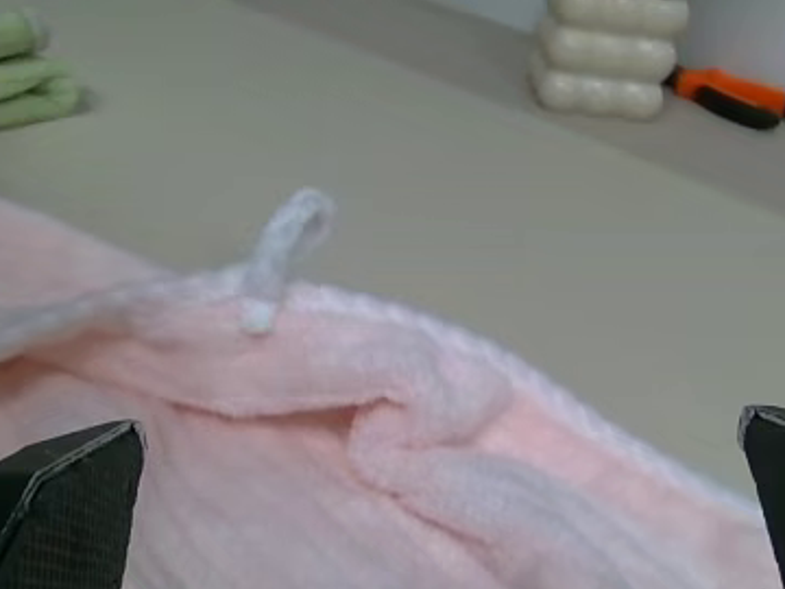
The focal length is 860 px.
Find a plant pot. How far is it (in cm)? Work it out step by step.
Pixel: (607, 53)
Edges: (538, 35), (673, 67)
Span in pixels = √((673 - 538)² + (67 - 35)²) = 139 px
Real span ≈ 10.1 cm
Distance = focal length · real span / span in pixels = 860 · 10.1 / 139 = 62.5 cm
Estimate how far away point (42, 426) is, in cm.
25.5
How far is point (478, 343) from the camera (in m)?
0.273
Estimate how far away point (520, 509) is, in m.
0.260
